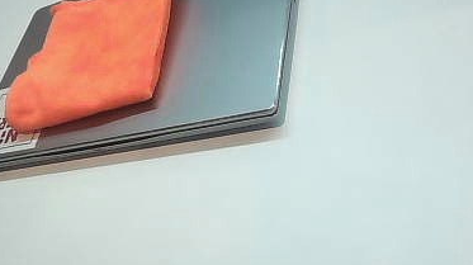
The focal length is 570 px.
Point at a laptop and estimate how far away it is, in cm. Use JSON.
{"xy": [237, 33], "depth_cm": 46.8}
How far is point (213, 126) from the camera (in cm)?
42.3
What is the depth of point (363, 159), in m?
0.357
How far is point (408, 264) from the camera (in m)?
0.304
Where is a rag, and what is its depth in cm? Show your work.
Location: (103, 51)
Opposite edges: (7, 94), (169, 22)
Apparent size = sqrt((169 - 7)^2 + (94 - 22)^2) = 177 px
Physical size: about 16.4 cm
Depth = focal length * physical size / apparent size = 570 * 16.4 / 177 = 52.8 cm
